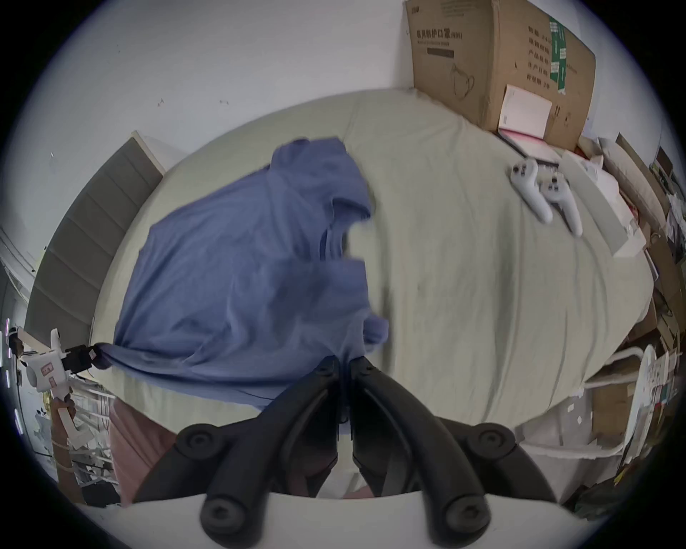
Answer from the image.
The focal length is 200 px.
**The spot at [447, 129] is how far from the camera, in centimeters?**
About 38.4 cm

**The spot at [211, 246] is how far from the camera, in centimeters?**
About 31.4 cm

**The spot at [308, 414] is how far from the camera, in centimeters?**
About 6.1 cm

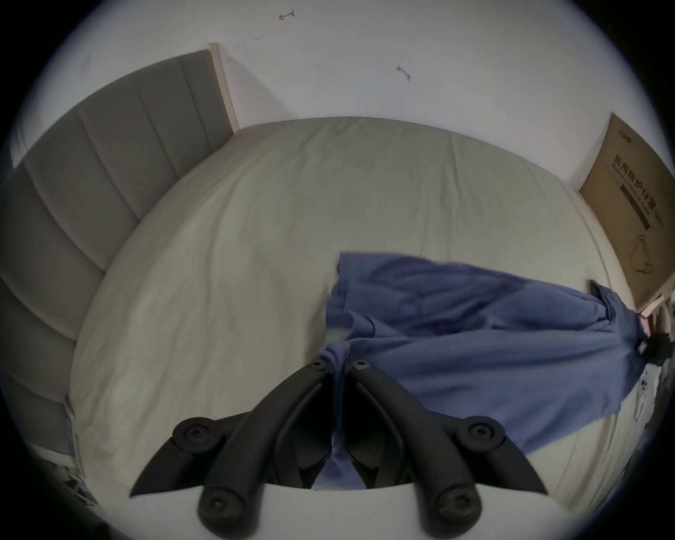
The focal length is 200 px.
**The spot at [269, 268] is how far from the camera, in centimeters?**
About 19.8 cm

**The spot at [439, 134] is how far from the camera, in centimeters?**
About 42.8 cm

**The spot at [443, 250] is how far from the camera, in centimeters?**
About 20.2 cm

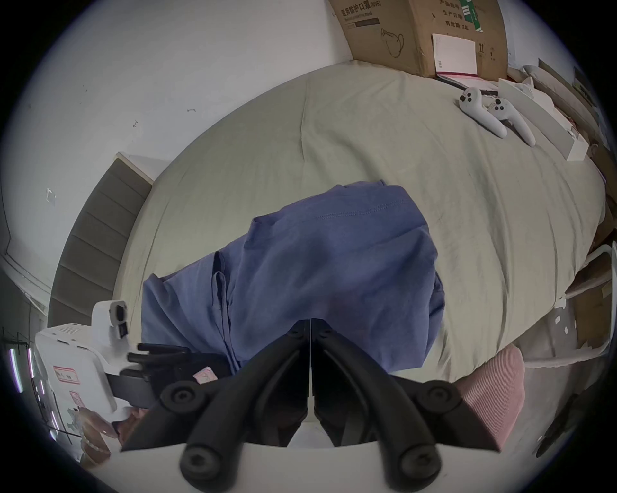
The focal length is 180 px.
**The spot at [247, 179] is how far from the camera, in centimeters?**
About 31.4 cm

**The spot at [458, 211] is how far from the camera, in centimeters?**
About 14.8 cm

**The spot at [251, 96] is how far from the camera, in centimeters?**
About 73.9 cm

